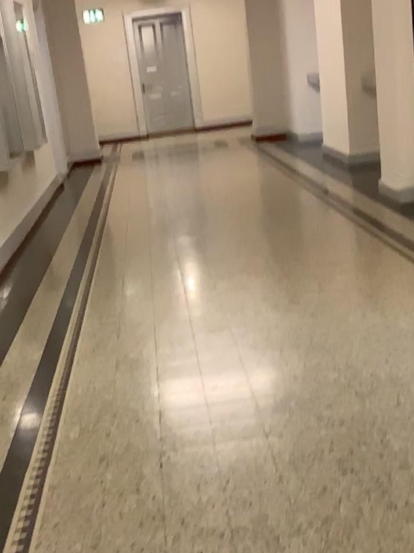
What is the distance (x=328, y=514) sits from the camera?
278 cm

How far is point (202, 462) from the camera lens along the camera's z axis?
10.7ft

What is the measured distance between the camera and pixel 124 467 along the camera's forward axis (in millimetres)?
3304

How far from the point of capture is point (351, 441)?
3.30 meters
